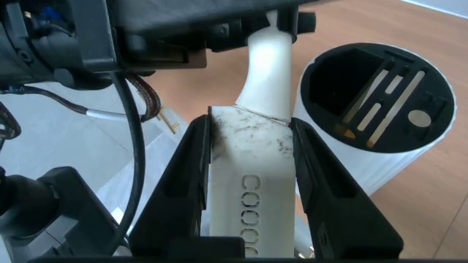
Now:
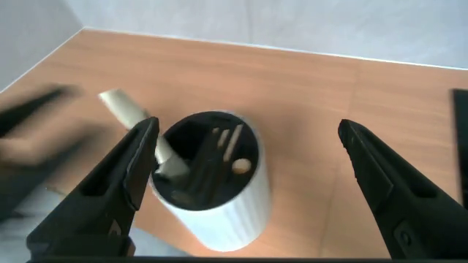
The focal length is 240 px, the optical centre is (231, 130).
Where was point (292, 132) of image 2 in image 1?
hidden
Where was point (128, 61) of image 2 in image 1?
out of view
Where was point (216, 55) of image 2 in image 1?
out of view
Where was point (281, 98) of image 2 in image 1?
hidden
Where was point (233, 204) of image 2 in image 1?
[402, 158]
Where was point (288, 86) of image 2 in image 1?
[427, 53]
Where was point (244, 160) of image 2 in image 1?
[424, 113]
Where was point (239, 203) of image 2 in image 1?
[405, 160]
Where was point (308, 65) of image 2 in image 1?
[463, 33]
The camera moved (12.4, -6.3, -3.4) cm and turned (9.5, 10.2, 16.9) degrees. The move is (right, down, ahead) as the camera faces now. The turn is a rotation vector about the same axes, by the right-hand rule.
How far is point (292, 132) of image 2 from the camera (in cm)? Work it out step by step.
Match in image 1: hidden, so can't triangulate
Depth ≈ 56.0 cm
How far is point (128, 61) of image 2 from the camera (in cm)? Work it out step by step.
Match in image 1: out of view, so can't triangulate
Depth ≈ 89.2 cm
